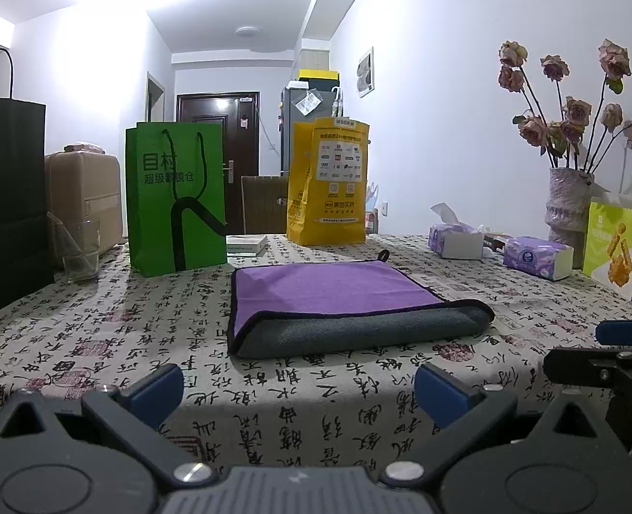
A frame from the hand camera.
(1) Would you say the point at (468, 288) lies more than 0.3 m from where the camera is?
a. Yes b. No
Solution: a.
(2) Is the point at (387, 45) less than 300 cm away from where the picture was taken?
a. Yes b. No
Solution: a.
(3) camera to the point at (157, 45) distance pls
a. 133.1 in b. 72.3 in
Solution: a.
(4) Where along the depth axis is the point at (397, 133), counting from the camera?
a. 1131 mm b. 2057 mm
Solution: b.
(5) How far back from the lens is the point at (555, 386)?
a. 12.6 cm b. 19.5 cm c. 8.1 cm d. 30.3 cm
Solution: d.
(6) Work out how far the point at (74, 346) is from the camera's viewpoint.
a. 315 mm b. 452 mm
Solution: a.
